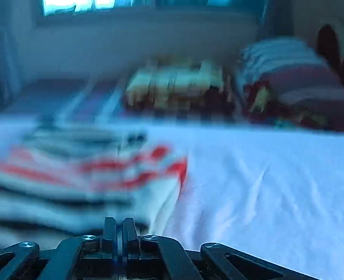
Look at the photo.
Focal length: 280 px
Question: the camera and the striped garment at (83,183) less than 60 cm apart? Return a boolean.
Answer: True

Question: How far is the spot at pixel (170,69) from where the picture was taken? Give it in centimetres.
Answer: About 146.5 cm

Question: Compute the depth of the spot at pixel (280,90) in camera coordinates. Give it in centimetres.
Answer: About 122.2 cm

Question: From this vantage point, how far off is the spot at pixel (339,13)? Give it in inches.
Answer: About 55.9 in

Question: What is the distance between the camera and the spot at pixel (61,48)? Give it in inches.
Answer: About 69.8 in

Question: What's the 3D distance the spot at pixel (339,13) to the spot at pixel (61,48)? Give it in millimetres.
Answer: About 1879 mm

